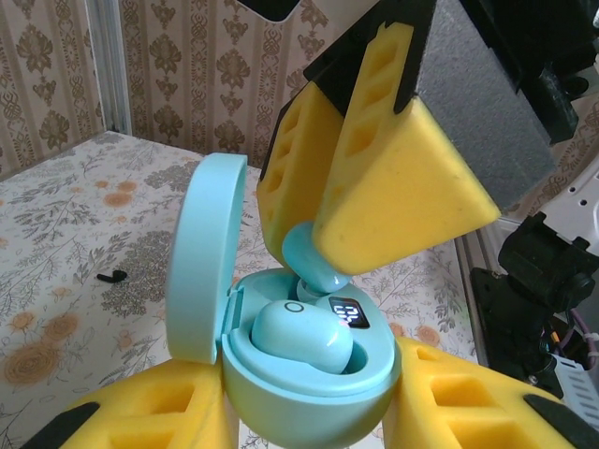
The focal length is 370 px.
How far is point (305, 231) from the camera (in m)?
0.096
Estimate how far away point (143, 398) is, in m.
0.065
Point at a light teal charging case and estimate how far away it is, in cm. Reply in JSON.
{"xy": [298, 406], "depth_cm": 6.2}
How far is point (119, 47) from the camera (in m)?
0.712
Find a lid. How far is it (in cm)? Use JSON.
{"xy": [207, 233], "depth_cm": 5.6}
